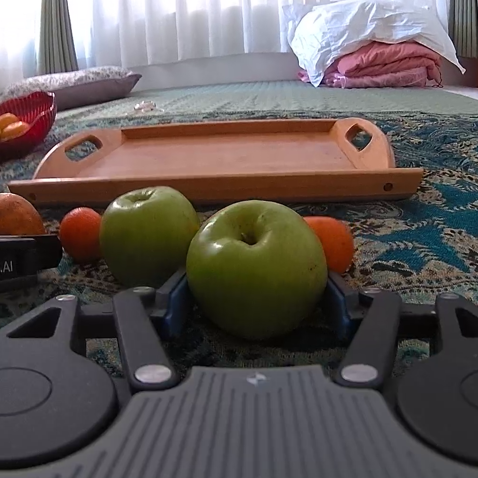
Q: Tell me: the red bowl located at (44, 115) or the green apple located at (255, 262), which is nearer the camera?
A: green apple
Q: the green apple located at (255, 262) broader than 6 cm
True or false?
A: False.
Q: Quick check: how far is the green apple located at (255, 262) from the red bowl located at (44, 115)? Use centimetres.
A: 58.4
